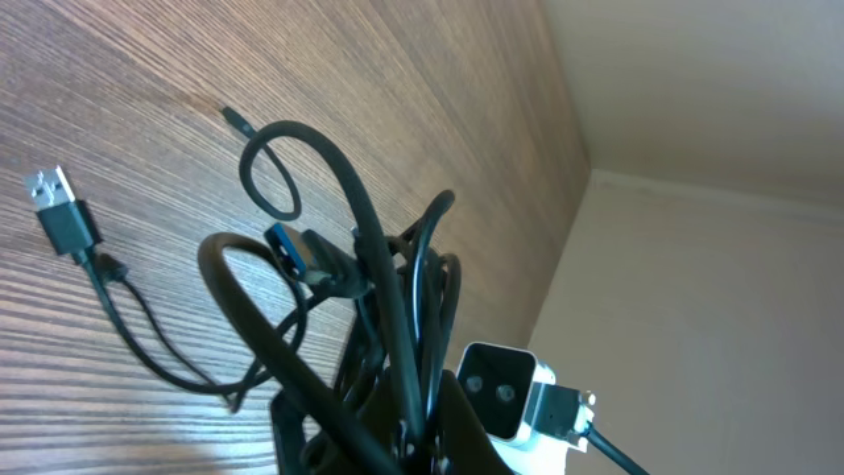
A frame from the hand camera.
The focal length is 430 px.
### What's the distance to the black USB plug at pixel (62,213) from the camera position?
about 220 mm

